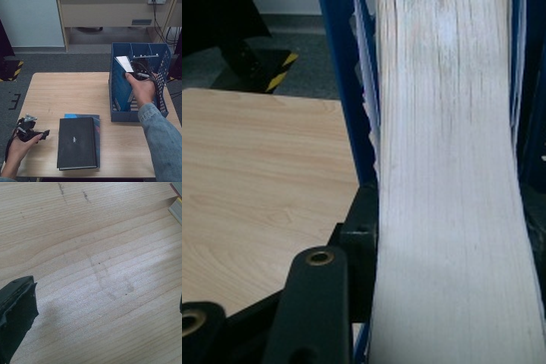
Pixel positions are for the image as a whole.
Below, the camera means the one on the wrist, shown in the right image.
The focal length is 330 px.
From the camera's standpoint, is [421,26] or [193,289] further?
[193,289]

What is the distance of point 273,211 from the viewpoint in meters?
0.402

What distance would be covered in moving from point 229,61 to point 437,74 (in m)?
1.662

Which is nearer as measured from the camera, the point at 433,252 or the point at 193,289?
the point at 433,252

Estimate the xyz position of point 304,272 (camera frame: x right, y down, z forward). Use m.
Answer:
(-0.012, 0.018, 0.067)

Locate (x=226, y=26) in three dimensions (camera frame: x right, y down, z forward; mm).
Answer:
(-554, -639, 1441)

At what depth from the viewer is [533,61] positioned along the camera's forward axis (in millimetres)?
196

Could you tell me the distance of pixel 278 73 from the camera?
158.4 centimetres

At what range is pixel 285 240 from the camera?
0.377 m

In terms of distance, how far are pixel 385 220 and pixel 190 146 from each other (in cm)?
49.7

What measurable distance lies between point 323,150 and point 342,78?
0.292m

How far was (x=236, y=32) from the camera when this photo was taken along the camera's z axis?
148.8cm

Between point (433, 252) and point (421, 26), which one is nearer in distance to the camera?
point (433, 252)

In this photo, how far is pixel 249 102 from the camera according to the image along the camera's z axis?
0.525 meters

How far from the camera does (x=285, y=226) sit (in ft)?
1.267

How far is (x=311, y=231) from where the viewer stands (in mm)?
373

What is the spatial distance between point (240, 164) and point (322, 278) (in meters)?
0.424
